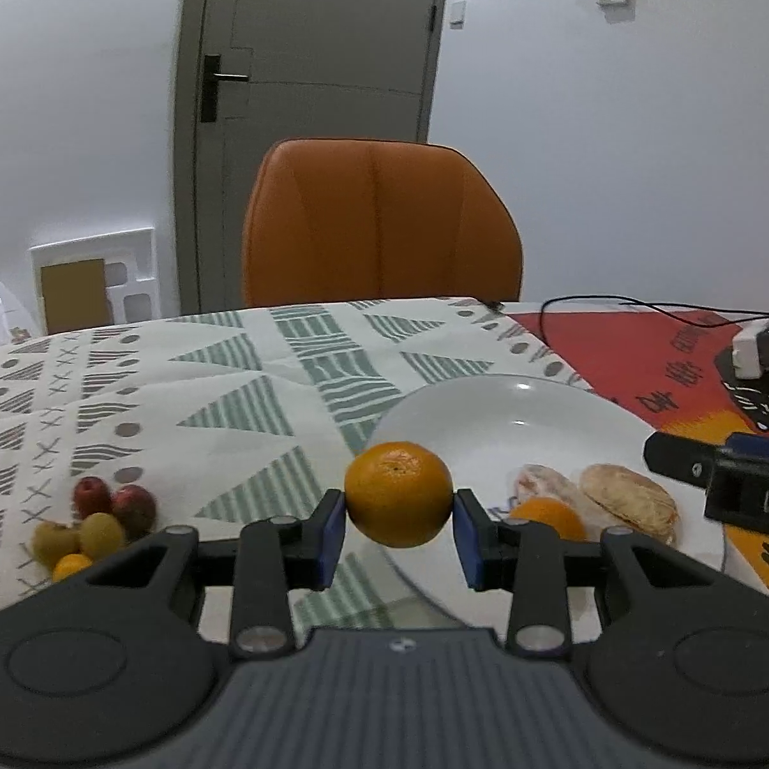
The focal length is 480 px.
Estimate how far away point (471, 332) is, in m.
0.456
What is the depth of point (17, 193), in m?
1.088
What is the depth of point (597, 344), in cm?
49.8
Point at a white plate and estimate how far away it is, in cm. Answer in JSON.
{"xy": [489, 425], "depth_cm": 30.6}
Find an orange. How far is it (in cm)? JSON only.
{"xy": [397, 484], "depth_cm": 14.0}
